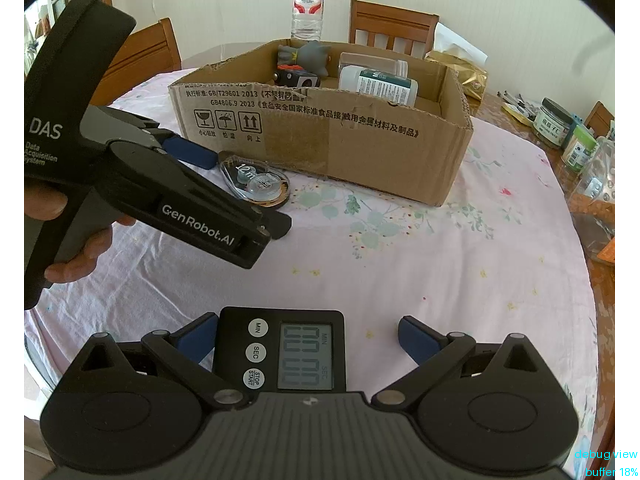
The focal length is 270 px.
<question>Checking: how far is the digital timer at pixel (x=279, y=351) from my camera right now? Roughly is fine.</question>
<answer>13 cm or so.</answer>
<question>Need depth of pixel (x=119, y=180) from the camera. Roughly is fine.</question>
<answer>Around 8 cm.</answer>
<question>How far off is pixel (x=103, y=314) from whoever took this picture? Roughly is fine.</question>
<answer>Pixel (x=103, y=314) sits about 14 cm away.</answer>
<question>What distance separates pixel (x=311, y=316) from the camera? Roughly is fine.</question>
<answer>The camera is 15 cm from pixel (x=311, y=316).</answer>
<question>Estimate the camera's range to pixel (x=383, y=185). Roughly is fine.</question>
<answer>About 20 cm from the camera.</answer>
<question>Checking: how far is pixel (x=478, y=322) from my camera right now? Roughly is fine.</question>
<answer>I'd say 15 cm.</answer>
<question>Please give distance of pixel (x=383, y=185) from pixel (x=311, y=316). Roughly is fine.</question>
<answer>They're about 12 cm apart.</answer>
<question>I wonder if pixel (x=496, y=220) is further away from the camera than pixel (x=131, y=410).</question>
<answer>Yes</answer>
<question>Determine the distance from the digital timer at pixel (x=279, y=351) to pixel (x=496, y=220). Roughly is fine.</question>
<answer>~21 cm</answer>
